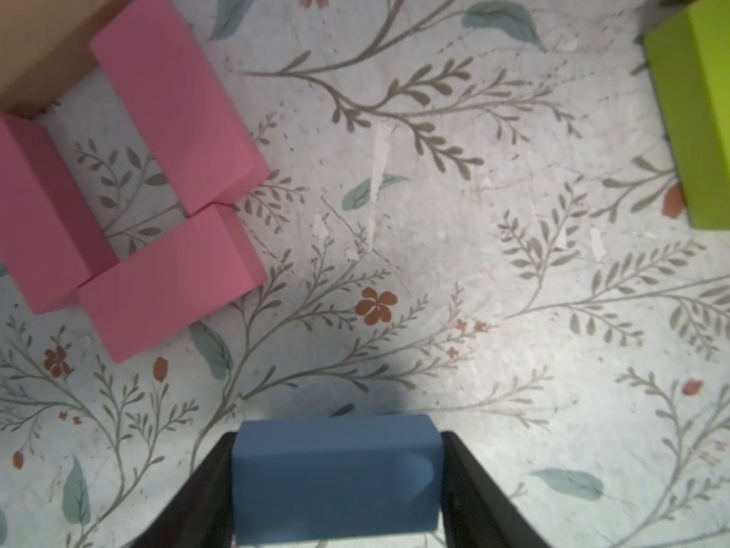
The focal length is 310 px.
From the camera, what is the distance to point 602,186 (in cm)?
10.8

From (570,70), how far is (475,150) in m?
0.036

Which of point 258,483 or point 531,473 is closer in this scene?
point 258,483

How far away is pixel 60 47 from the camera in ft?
0.301

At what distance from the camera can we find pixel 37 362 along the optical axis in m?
0.117

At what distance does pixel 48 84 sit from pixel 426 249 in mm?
145

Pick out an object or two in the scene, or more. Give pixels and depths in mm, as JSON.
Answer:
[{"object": "desk", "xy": [420, 238], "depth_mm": 111}, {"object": "pink blocks", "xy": [165, 266], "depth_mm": 98}]

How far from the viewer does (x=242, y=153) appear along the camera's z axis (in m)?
0.094

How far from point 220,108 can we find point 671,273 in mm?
155

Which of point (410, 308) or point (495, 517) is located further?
point (410, 308)

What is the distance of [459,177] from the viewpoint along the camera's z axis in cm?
10.8

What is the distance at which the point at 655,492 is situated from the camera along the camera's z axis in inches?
4.79

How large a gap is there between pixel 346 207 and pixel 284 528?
9.2cm

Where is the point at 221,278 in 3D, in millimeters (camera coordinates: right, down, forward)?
(-48, 1, 99)

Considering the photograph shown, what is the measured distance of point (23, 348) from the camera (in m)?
0.116

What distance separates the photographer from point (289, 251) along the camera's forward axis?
0.366 ft

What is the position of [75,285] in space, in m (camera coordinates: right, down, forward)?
(-0.103, 0.004, 0.099)

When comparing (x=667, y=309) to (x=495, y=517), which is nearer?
(x=495, y=517)
